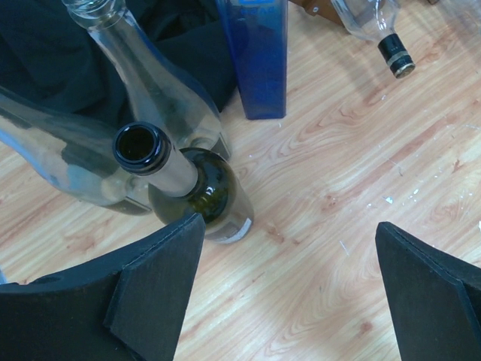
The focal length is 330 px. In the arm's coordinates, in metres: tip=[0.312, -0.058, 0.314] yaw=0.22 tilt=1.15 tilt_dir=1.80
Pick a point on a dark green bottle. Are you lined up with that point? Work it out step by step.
Dark green bottle: pixel (194, 184)
Spot straight below the gripper: (293, 259)
Offset right in the image: about -0.070 m
Offset up in the image: about 0.039 m
Image right, in the arm's axes = (cos(yaw), sin(yaw)) = (cos(0.22), sin(0.22)) = (0.976, 0.218)
Image up, in the arm's axes = (-sin(yaw), cos(yaw)) = (-0.218, 0.976)
Move = offset right * image right + offset up * image up = -0.070 * (0.976, 0.218) + 0.039 * (-0.218, 0.976) = (-0.077, 0.023) m
New position = tip + move = (0.312, -0.058) + (-0.077, 0.023) = (0.235, -0.035) m
Distance to move = sqrt((-0.077)^2 + 0.023^2) = 0.080 m
Lined up (within 0.02 m)? 0.080 >= 0.02, so no
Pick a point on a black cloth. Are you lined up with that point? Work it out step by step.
Black cloth: pixel (37, 54)
Spot straight below the gripper: (293, 259)
Offset right in the image: about -0.305 m
Offset up in the image: about 0.222 m
Image right, in the arm's axes = (cos(yaw), sin(yaw)) = (cos(0.22), sin(0.22)) = (0.976, 0.218)
Image up, in the arm's axes = (-sin(yaw), cos(yaw)) = (-0.218, 0.976)
Move = offset right * image right + offset up * image up = -0.305 * (0.976, 0.218) + 0.222 * (-0.218, 0.976) = (-0.346, 0.150) m
New position = tip + move = (0.312, -0.058) + (-0.346, 0.150) = (-0.034, 0.092) m
Distance to move = sqrt((-0.346)^2 + 0.150^2) = 0.377 m
Lined up (within 0.02 m)? 0.377 >= 0.02, so no
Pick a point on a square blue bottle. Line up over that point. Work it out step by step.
Square blue bottle: pixel (254, 18)
Spot straight below the gripper: (293, 259)
Offset right in the image: about -0.035 m
Offset up in the image: about 0.194 m
Image right, in the arm's axes = (cos(yaw), sin(yaw)) = (cos(0.22), sin(0.22)) = (0.976, 0.218)
Image up, in the arm's axes = (-sin(yaw), cos(yaw)) = (-0.218, 0.976)
Move = offset right * image right + offset up * image up = -0.035 * (0.976, 0.218) + 0.194 * (-0.218, 0.976) = (-0.076, 0.182) m
New position = tip + move = (0.312, -0.058) + (-0.076, 0.182) = (0.236, 0.124) m
Distance to move = sqrt((-0.076)^2 + 0.182^2) = 0.197 m
Lined up to begin with (within 0.02 m)? 0.197 >= 0.02, so no
